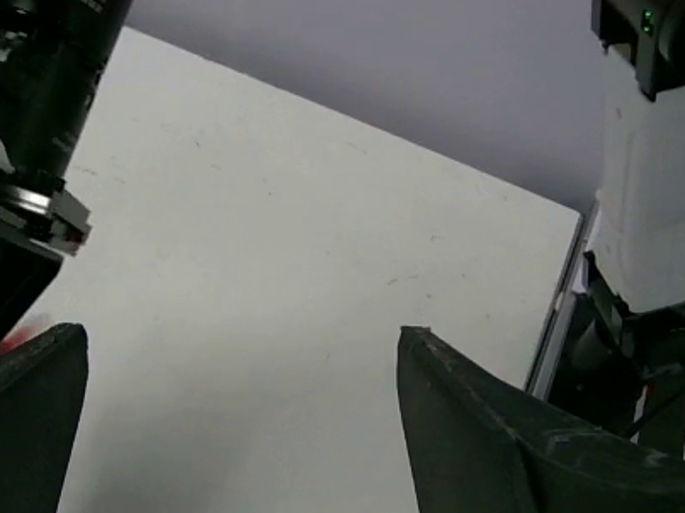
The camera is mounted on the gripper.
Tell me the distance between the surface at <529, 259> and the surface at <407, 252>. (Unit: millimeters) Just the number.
131

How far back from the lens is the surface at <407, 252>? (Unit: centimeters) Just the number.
68.2

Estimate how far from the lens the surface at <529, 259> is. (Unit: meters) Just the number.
0.713

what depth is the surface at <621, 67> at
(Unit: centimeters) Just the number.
36.5

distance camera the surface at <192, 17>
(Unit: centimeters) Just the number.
89.4

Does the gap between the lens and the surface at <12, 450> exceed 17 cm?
no

